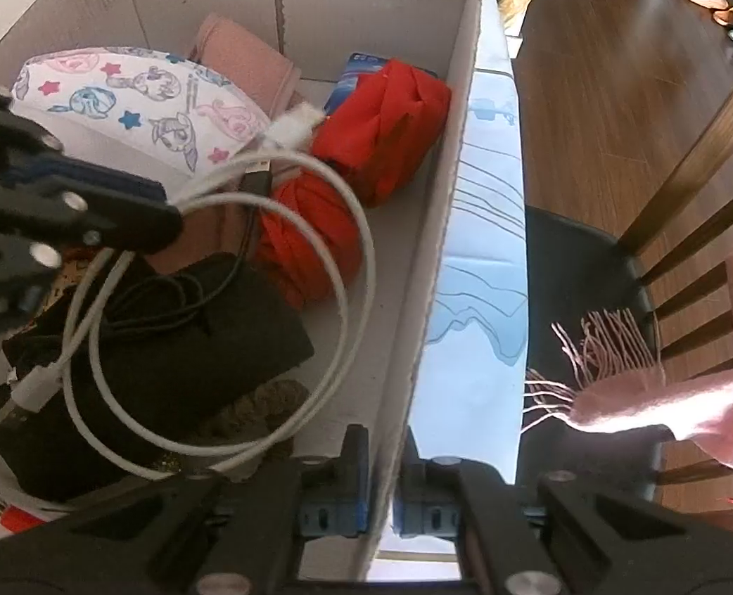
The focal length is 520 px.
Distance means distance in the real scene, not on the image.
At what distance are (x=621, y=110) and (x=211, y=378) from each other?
152.2cm

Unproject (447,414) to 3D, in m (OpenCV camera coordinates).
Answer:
(0.035, 0.050, 0.221)

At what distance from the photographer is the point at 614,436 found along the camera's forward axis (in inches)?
20.96

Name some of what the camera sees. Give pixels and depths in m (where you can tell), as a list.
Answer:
- red cloth (385,136): 0.200 m
- pony-print cloth (132,104): 0.181 m
- white cardboard box (435,227)
- black pouch (195,340): 0.183 m
- coiled white USB cable (359,223)
- wooden chair (709,199)

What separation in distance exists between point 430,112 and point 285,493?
16.6 cm

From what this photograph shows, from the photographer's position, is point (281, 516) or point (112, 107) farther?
point (112, 107)

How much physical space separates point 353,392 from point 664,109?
5.236 ft

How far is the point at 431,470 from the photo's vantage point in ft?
0.34

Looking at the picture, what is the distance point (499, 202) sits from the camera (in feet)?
0.90

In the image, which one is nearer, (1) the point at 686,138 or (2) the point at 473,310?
(2) the point at 473,310

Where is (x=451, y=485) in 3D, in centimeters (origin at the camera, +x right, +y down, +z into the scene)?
(1.7, 3.8, 9.9)

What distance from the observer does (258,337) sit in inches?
7.19

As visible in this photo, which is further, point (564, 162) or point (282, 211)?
point (564, 162)

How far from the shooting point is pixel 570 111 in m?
1.32

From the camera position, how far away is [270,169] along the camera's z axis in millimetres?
219

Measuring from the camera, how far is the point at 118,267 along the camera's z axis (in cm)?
17.1

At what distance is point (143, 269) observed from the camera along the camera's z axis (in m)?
0.19
